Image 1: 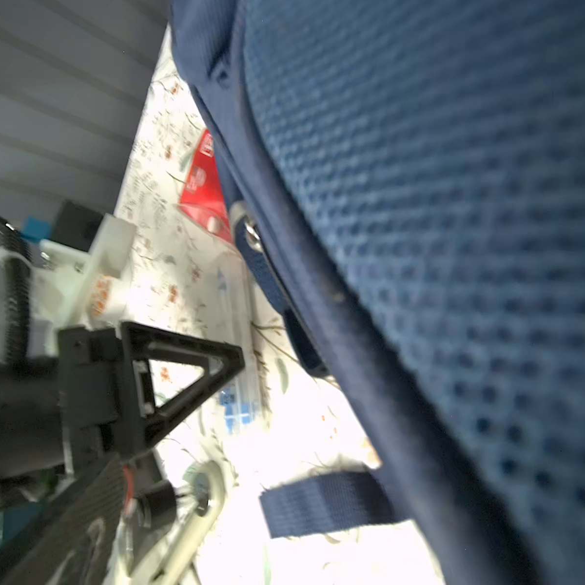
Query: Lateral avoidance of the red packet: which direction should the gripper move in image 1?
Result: Right.
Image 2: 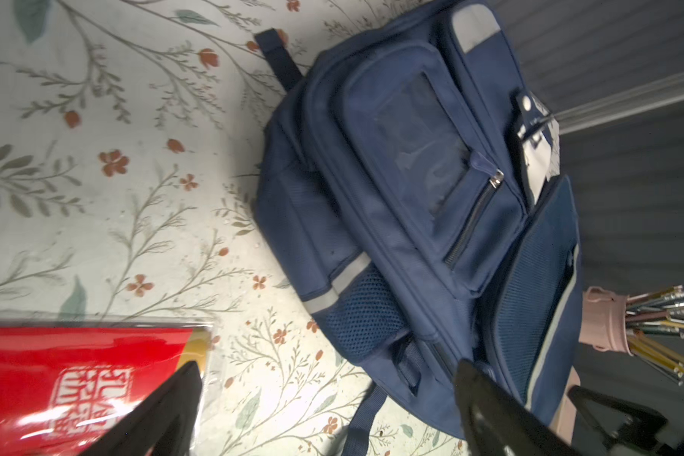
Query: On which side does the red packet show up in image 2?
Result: Left.
